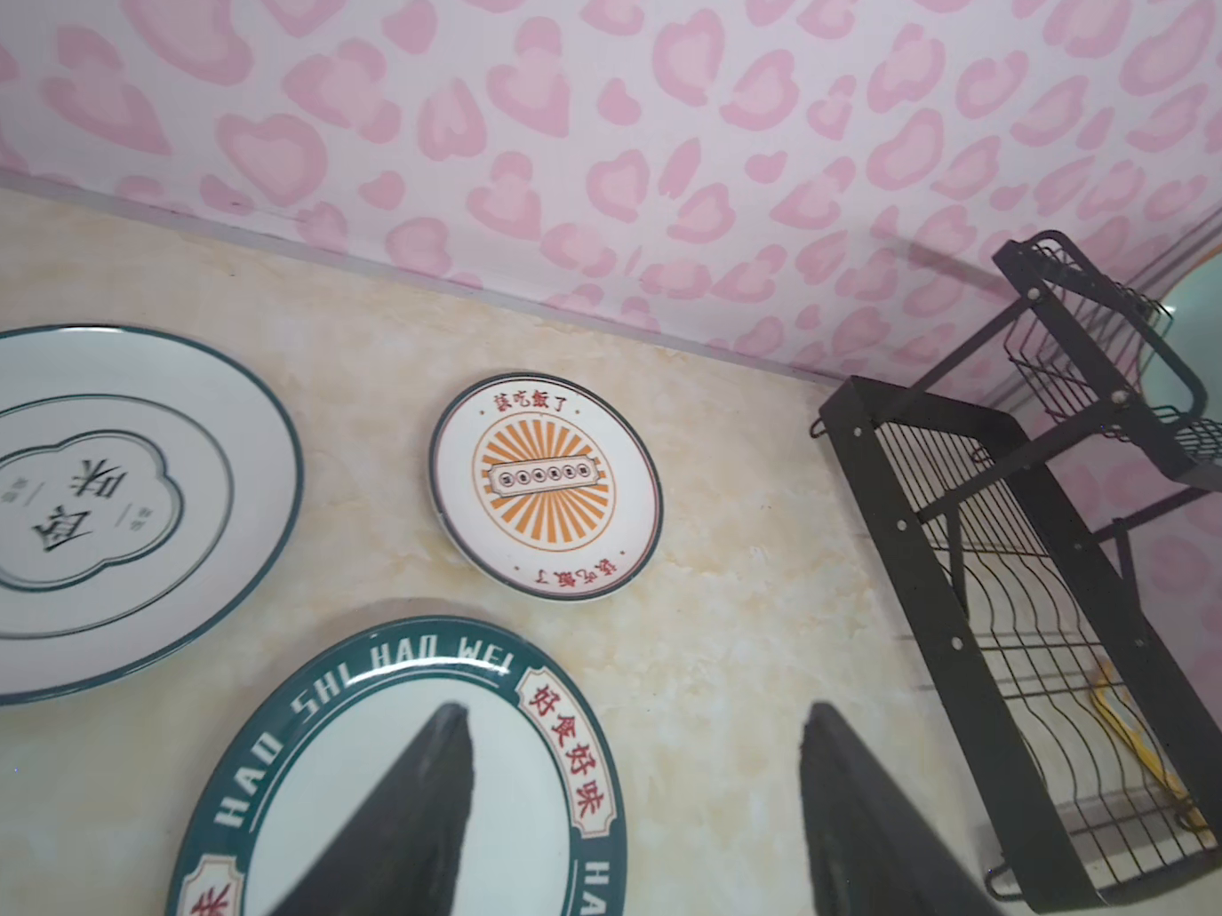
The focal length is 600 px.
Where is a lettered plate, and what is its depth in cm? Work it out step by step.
Position in the image: (52, 488)
Edge pixels: (51, 327), (51, 695)
Apparent size = 695 − 327 = 368 px
Physical size ≈ 19.3 cm
Distance = focal length × physical size / apparent size = 600 × 19.3 / 368 = 31.5 cm
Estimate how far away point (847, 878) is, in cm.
7.6
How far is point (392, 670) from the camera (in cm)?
32.2
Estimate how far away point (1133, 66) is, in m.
0.519
